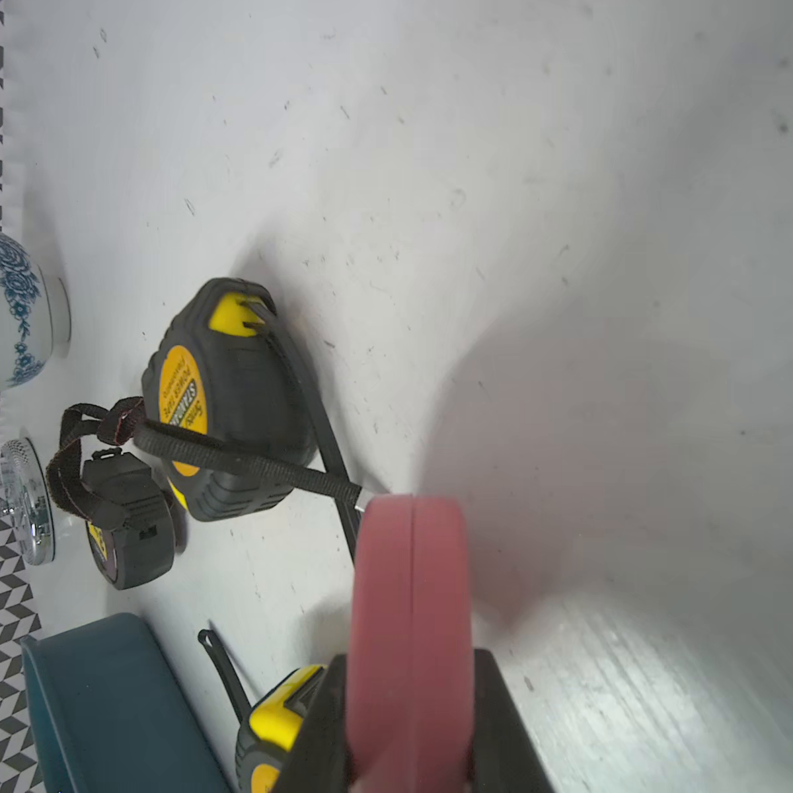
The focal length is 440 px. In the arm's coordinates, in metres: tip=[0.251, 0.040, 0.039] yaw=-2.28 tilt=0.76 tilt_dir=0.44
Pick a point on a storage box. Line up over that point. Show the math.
Storage box: pixel (101, 694)
Where the gripper would land: (479, 600)
Error right in the picture ~ -0.224 m
Error up in the picture ~ -0.134 m
Picture right, in the arm's axes = (cos(yaw), sin(yaw)) = (cos(-2.28), sin(-2.28)) = (-0.651, -0.759)
Picture up, in the arm's axes = (-sin(yaw), cos(yaw)) = (0.759, -0.651)
Move = error right * picture right + error up * picture up = -0.224 * (-0.651, -0.759) + (-0.134) * (0.759, -0.651) = (0.044, 0.257) m
Goal = tip + move = (0.251, 0.040) + (0.044, 0.257) = (0.295, 0.297) m
Length of the move = sqrt(0.044**2 + 0.257**2) = 0.261 m
Already lined up (within 0.02 m)? 0.261 >= 0.02, so no
